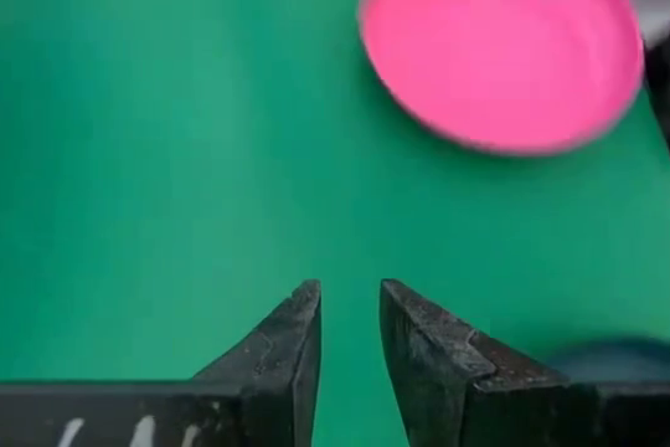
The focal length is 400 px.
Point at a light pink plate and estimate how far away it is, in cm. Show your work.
Pixel: (514, 72)
Edge pixels: (380, 77), (640, 77)
Size in pixels = 640 - 380 = 260 px
Actual size ≈ 20.0 cm
Depth = focal length * actual size / size in pixels = 400 * 20.0 / 260 = 30.8 cm
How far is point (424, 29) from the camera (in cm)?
32.3
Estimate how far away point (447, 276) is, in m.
0.267
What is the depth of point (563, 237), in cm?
27.9
